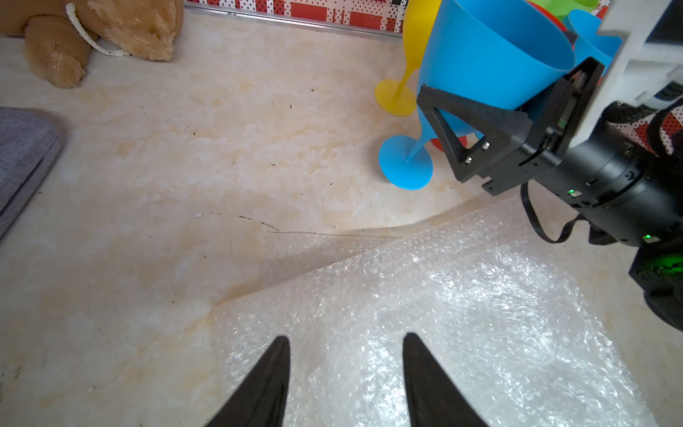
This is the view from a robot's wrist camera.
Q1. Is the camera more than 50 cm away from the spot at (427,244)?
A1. No.

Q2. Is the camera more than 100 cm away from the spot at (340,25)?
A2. No.

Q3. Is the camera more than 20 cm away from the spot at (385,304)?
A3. Yes.

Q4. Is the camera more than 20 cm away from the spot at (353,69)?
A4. Yes.

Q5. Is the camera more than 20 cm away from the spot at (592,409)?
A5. Yes.

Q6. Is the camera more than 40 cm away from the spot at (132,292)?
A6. No.

